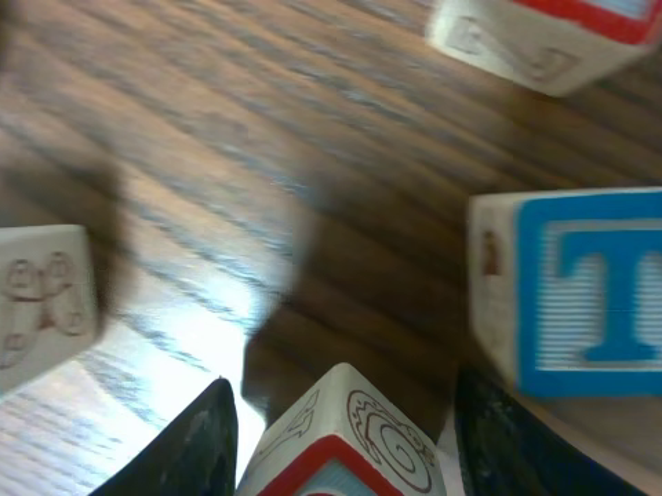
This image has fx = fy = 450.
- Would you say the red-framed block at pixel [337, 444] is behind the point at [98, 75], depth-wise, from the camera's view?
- nope
